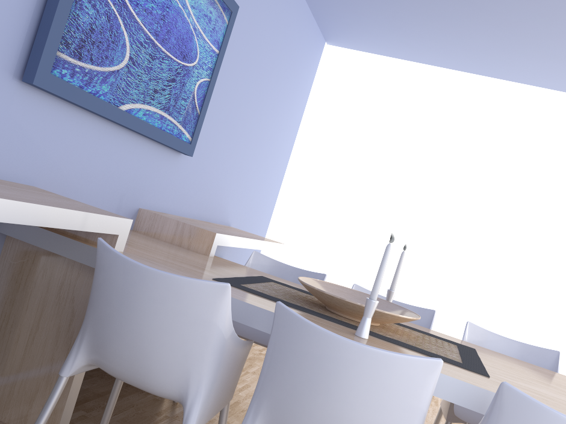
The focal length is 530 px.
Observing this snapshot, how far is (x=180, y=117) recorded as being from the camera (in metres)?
2.81

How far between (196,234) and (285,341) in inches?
56.3

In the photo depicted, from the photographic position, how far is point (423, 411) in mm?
1300

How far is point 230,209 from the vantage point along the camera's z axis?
396cm

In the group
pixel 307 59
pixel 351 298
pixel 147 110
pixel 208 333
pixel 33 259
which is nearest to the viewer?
pixel 208 333

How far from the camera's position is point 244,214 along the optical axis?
4.26 m

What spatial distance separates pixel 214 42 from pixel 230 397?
76.2 inches

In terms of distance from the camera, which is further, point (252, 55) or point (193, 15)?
point (252, 55)

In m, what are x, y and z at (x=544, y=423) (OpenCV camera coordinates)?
(0.57, 0.47, 1.17)

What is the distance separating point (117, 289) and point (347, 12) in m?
3.33

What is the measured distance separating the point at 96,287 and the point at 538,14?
3.12 meters

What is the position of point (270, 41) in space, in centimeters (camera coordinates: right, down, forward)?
(-9, -120, 377)

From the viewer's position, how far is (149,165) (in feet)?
9.17

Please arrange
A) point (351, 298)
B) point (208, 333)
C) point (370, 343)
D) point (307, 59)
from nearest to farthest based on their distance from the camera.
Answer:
point (208, 333)
point (370, 343)
point (351, 298)
point (307, 59)

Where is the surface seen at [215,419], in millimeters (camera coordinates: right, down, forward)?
(-322, 987, 2536)

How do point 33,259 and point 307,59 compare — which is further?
point 307,59

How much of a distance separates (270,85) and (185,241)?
172cm

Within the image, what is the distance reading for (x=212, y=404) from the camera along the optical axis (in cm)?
156

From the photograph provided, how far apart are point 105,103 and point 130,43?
29 centimetres

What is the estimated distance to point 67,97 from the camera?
79.5 inches

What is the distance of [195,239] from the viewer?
8.89ft

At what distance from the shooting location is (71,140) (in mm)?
2208
